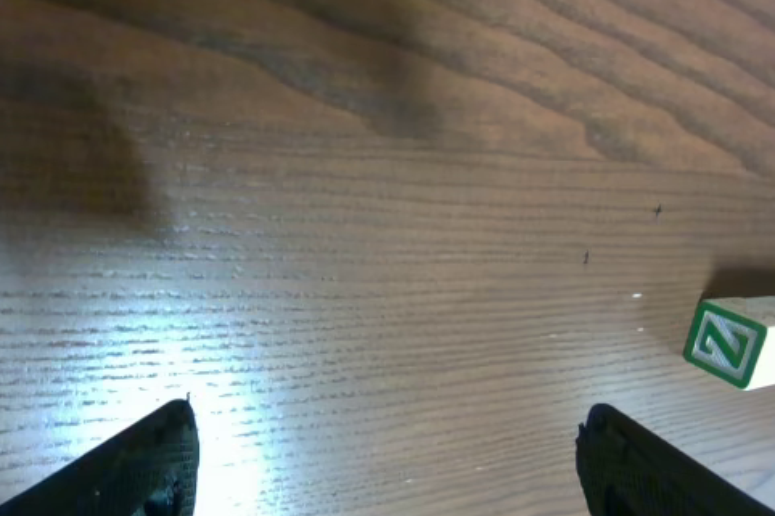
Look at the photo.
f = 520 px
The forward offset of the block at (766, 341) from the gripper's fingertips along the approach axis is 10.0 cm.
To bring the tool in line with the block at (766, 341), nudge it right.
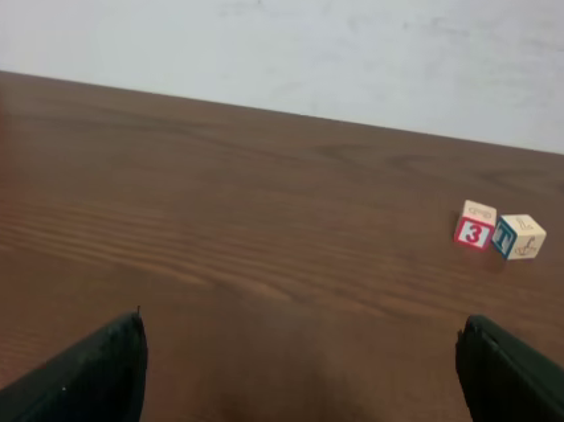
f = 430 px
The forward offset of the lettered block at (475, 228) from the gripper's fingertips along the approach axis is 26.0 cm.
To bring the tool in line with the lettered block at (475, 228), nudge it right.
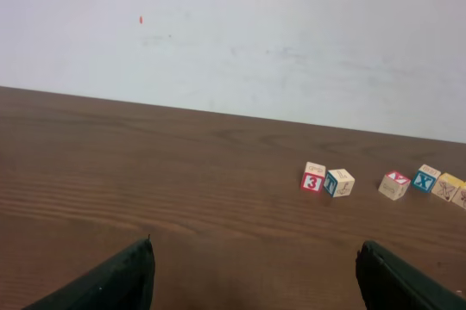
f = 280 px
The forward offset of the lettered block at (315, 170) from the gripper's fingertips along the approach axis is 28.5 cm.
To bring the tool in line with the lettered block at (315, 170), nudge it right.
